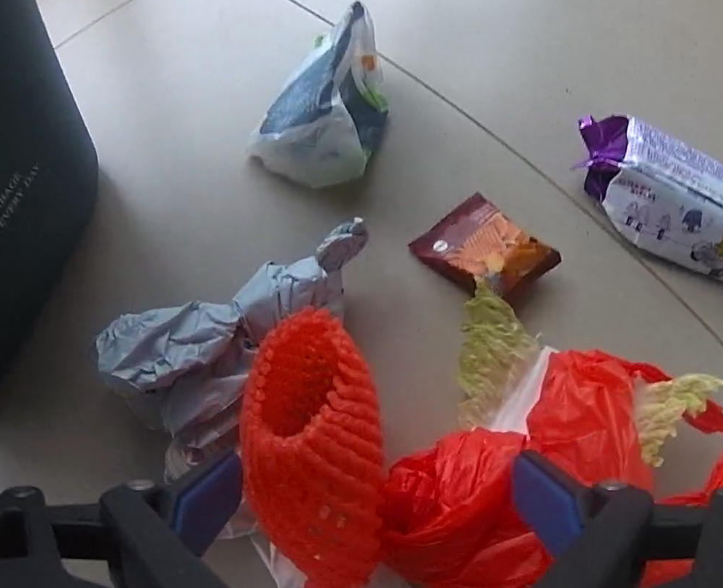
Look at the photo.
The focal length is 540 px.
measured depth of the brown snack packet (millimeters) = 270
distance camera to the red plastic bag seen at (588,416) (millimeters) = 187
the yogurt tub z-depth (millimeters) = No yogurt tub in view
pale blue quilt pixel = Pale blue quilt not found
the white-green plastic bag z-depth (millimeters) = 246
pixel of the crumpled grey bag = (205,346)
